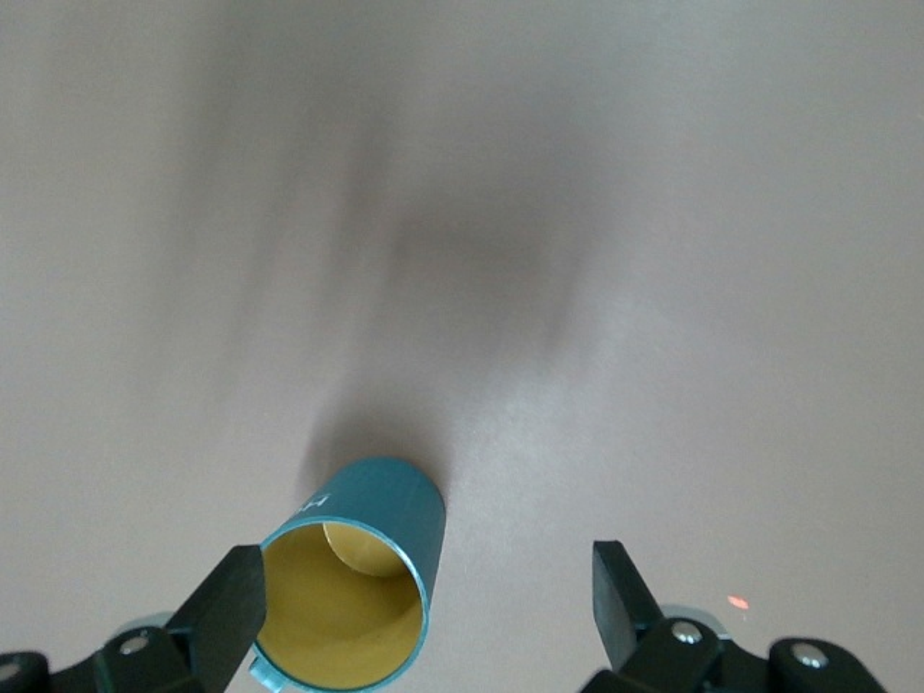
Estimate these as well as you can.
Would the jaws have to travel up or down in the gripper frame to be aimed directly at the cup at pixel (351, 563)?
down
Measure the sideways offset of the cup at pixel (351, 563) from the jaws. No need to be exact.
left 5 centimeters
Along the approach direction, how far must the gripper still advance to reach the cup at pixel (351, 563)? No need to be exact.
14 centimeters
